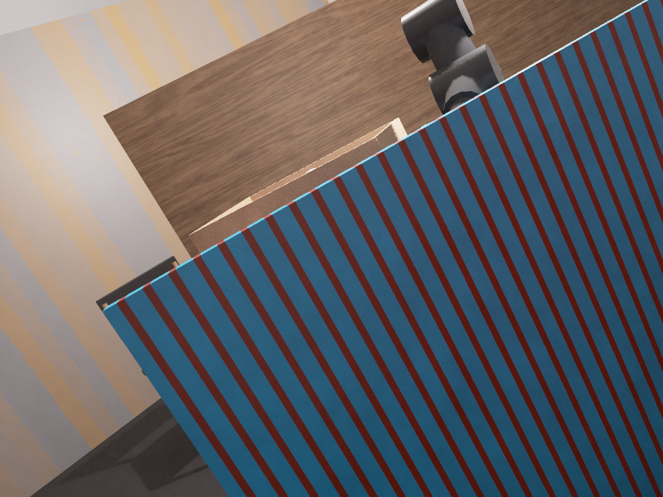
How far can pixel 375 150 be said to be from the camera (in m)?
0.726

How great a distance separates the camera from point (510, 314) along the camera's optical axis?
50.7 centimetres

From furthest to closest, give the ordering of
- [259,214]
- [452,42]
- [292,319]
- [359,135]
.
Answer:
[359,135] > [259,214] > [452,42] > [292,319]

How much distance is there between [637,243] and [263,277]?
0.416m

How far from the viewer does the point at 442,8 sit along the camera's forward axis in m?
0.716

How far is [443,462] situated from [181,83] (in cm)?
125.8

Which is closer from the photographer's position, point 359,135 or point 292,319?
point 292,319

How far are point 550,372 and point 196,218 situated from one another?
1136 mm

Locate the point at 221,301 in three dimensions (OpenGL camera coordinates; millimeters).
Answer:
(-98, -47, -431)

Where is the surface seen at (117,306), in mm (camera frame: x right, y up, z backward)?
(-181, -49, -410)

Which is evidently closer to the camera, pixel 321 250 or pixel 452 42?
pixel 321 250

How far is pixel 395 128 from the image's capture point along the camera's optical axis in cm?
88.2

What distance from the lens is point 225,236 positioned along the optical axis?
0.848m

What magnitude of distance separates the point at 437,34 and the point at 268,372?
555 millimetres

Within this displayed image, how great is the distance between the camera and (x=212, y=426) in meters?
0.439

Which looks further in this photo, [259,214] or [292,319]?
[259,214]

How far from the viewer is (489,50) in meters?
0.685

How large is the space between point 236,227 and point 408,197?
439 mm

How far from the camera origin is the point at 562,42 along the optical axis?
5.554ft

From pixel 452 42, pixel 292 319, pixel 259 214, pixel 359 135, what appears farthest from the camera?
pixel 359 135

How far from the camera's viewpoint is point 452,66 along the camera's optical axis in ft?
2.248

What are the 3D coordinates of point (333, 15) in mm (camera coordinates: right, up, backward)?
(6, 714, -1486)

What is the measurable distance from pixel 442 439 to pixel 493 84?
1.518 ft
